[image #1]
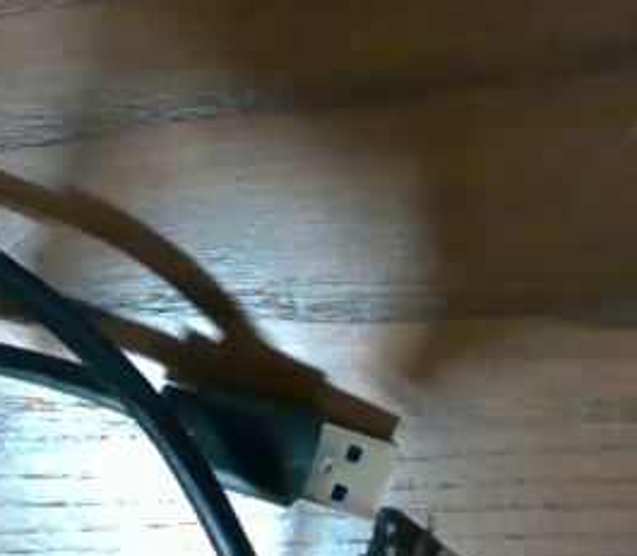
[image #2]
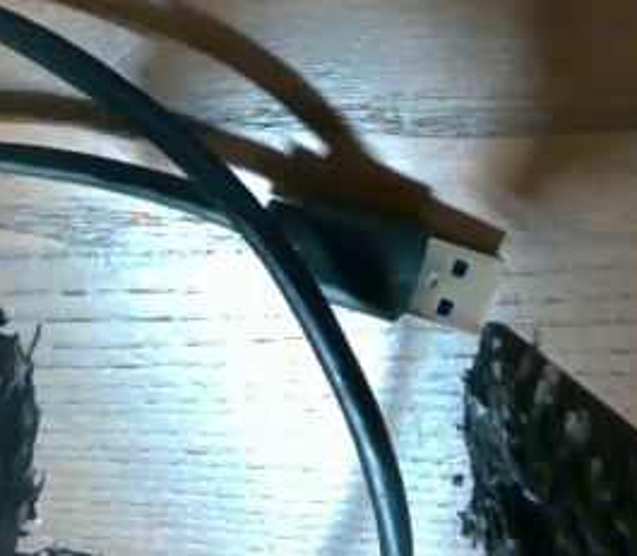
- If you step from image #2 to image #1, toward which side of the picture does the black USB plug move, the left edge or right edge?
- Left edge
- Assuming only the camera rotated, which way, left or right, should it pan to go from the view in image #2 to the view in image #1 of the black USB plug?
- Right
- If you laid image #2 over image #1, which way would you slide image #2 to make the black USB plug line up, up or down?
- Down
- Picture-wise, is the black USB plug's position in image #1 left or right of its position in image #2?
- Left
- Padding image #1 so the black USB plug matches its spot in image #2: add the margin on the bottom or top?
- Bottom
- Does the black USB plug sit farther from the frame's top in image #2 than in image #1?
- No
